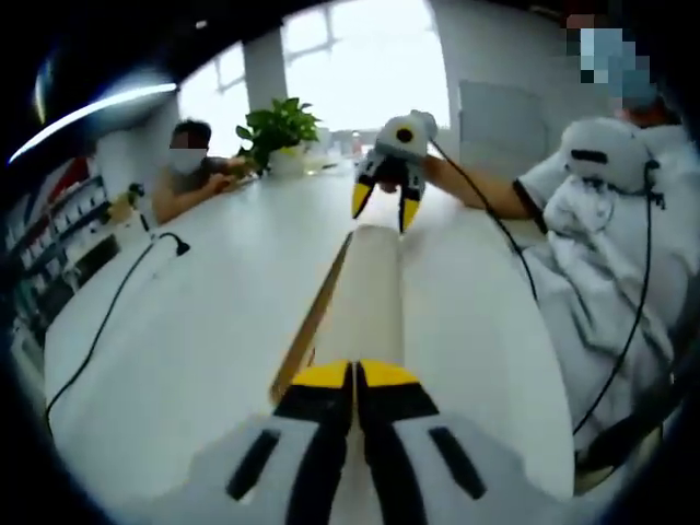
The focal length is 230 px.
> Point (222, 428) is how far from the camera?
115mm
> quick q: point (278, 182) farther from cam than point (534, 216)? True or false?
True
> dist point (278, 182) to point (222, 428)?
849mm
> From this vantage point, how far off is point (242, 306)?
235mm
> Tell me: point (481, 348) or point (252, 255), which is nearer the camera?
Point (481, 348)
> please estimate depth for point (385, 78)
1825mm
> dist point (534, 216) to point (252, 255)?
519mm
